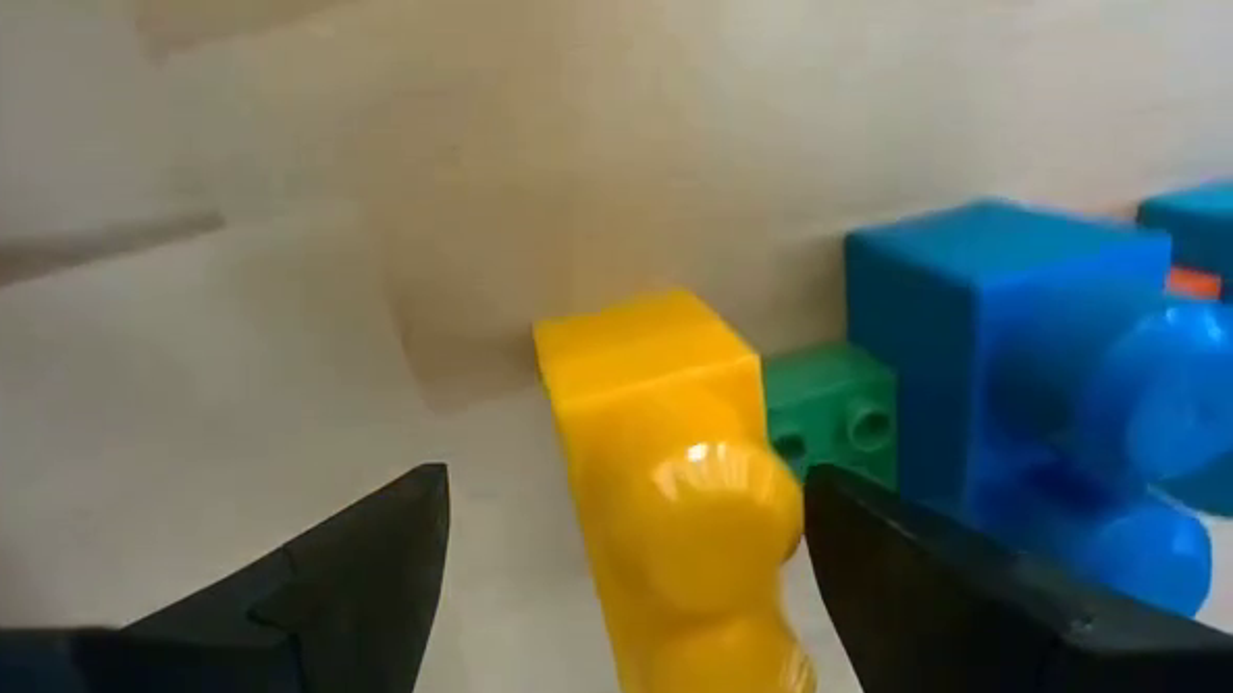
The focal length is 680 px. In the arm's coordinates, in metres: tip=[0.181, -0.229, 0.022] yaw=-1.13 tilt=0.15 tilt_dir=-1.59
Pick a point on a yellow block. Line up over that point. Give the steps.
Yellow block: at (666, 519)
Spot straight below the gripper: (634, 498)
Offset right in the picture ≈ 0.000 m
Offset up in the picture ≈ 0.009 m (as if seen from straight overhead; perspective puts the point's pixel below the landing spot)
Picture right, in the arm's axes = (cos(yaw), sin(yaw)) = (cos(-1.13), sin(-1.13)) = (0.427, -0.904)
Picture up, in the arm's axes = (-sin(yaw), cos(yaw)) = (0.904, 0.427)
Move = offset right × picture right + offset up × picture up = 0.000 × (0.427, -0.904) + 0.009 × (0.904, 0.427) = (0.008, 0.004) m
Target = tip + move = (0.181, -0.229) + (0.008, 0.004) = (0.189, -0.225) m
Distance to move = √(0.008² + 0.004²) = 0.009 m
Lined up before moving (within 0.02 m)? 0.009 < 0.02, so yes
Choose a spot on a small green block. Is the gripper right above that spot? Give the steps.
Small green block: at (830, 413)
Spot straight below the gripper: (634, 498)
Offset right in the picture ≈ 0.039 m
Offset up in the picture ≈ 0.007 m
Picture right, in the arm's axes = (cos(yaw), sin(yaw)) = (cos(-1.13), sin(-1.13)) = (0.427, -0.904)
Picture up, in the arm's axes = (-sin(yaw), cos(yaw)) = (0.904, 0.427)
Move = offset right × picture right + offset up × picture up = 0.039 × (0.427, -0.904) + 0.007 × (0.904, 0.427) = (0.023, -0.032) m
Target = tip + move = (0.181, -0.229) + (0.023, -0.032) = (0.204, -0.261) m
Distance to move = √(0.023² + (-0.032)²) = 0.039 m
Lined up (within 0.02 m)? 0.039 ≥ 0.02, so no
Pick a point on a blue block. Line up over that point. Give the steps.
Blue block: at (1003, 356)
Spot straight below the gripper: (634, 498)
Offset right in the picture ≈ 0.055 m
Offset up in the picture ≈ 0.024 m
Picture right, in the arm's axes = (cos(yaw), sin(yaw)) = (cos(-1.13), sin(-1.13)) = (0.427, -0.904)
Picture up, in the arm's axes = (-sin(yaw), cos(yaw)) = (0.904, 0.427)
Move = offset right × picture right + offset up × picture up = 0.055 × (0.427, -0.904) + 0.024 × (0.904, 0.427) = (0.045, -0.039) m
Target = tip + move = (0.181, -0.229) + (0.045, -0.039) = (0.226, -0.268) m
Distance to move = √(0.045² + (-0.039)²) = 0.060 m
Lined up before moving (within 0.02 m)? 0.060 ≥ 0.02, so no
